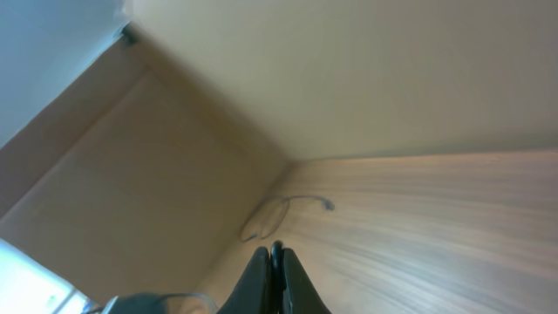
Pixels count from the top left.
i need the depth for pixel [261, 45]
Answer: Approx. 0.62 meters.
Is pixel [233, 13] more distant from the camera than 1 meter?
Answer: Nope.
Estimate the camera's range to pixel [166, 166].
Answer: Approx. 0.98 meters.
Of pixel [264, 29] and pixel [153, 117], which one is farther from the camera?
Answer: Pixel [153, 117].
